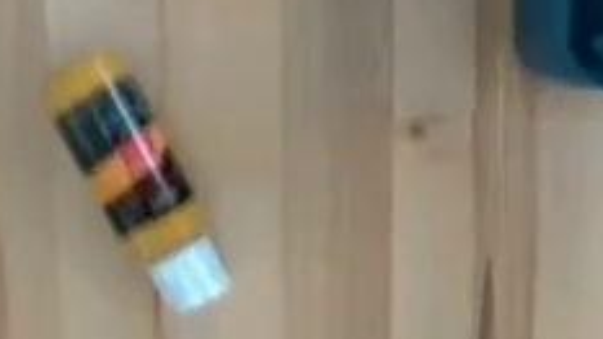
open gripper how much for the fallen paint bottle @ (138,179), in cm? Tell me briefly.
The fallen paint bottle @ (138,179) is approximately 3.3 cm in width.
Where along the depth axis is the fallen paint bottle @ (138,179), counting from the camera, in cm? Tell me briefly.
Measured from the camera, the fallen paint bottle @ (138,179) is 30.3 cm away.
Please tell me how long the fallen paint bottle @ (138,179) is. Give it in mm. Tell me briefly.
At full length, the fallen paint bottle @ (138,179) measures close to 99 mm.
